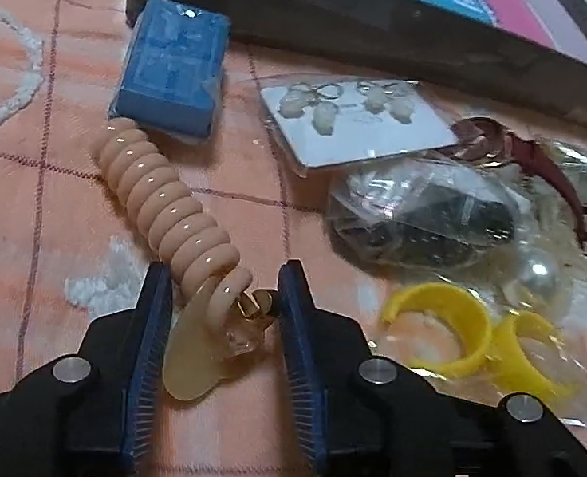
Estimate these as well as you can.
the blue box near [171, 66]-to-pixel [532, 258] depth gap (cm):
3.0
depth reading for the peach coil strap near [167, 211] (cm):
12.5
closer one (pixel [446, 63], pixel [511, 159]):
pixel [511, 159]
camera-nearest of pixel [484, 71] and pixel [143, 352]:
pixel [143, 352]
